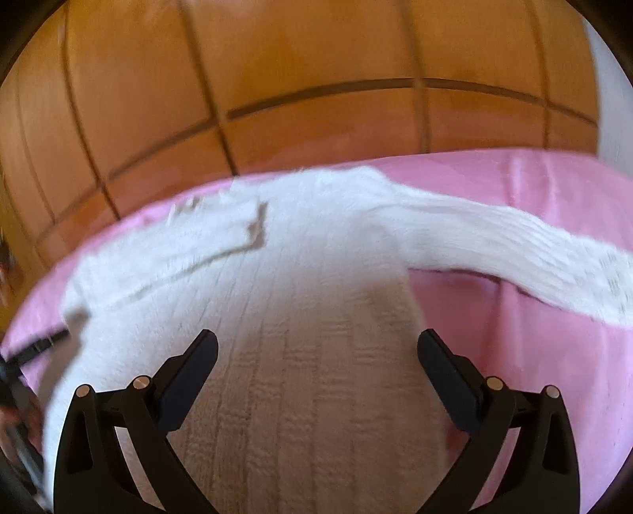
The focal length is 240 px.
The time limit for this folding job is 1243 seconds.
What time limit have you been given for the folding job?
The time limit is 1243 seconds.
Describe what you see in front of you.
A white, textured long-sleeved top is spread over a pink sheet, with one sleeve reaching to the right and a glossy orange-brown panelled backing behind it.
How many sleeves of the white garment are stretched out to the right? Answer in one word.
One
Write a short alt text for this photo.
A white knitted garment lies on a pink cover in front of a shiny brown panelled surface, with black gripper fingers in the foreground.
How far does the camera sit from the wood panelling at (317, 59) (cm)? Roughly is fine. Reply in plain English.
From the lens, the wood panelling at (317, 59) is about 33 centimetres away.
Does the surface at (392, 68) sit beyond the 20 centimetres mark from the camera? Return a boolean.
true
